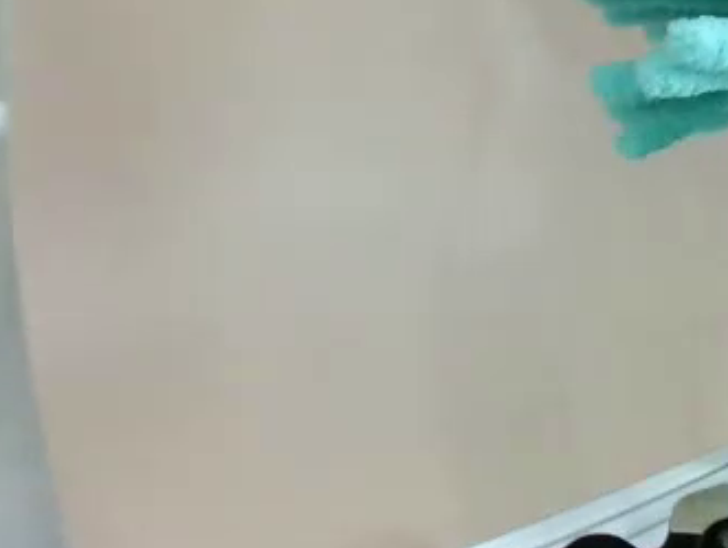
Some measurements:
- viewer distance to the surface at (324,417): 18.1 in
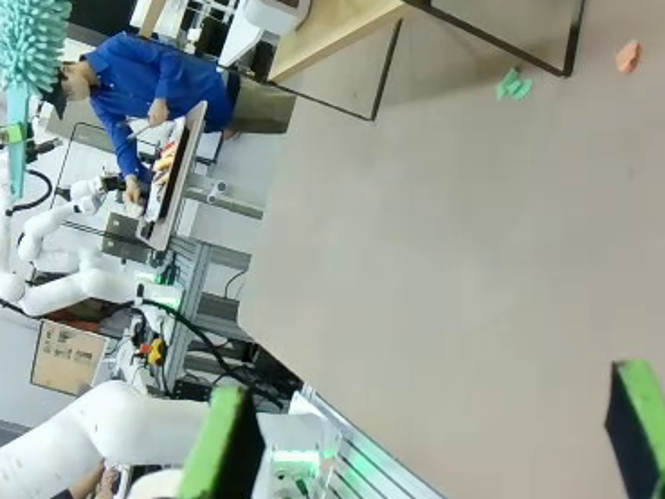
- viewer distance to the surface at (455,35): 28.4 in
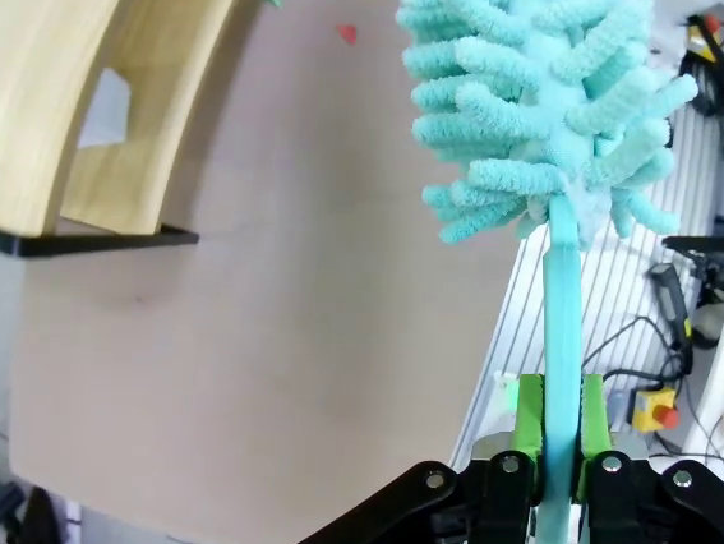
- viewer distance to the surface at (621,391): 30.0 in
